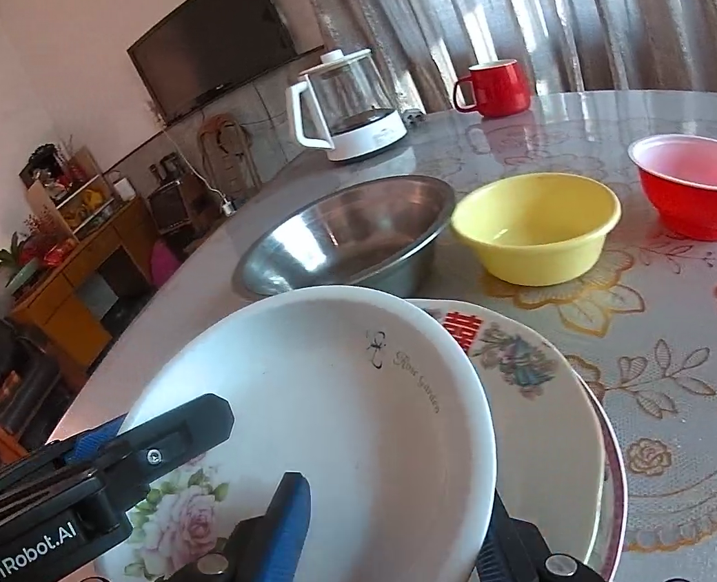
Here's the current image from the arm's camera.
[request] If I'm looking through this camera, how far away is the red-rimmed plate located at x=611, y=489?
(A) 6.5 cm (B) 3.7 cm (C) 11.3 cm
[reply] (C) 11.3 cm
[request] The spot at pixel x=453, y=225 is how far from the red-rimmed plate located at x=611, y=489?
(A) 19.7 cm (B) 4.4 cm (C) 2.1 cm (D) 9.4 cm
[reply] (A) 19.7 cm
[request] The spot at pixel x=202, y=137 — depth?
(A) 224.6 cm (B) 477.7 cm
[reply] (A) 224.6 cm
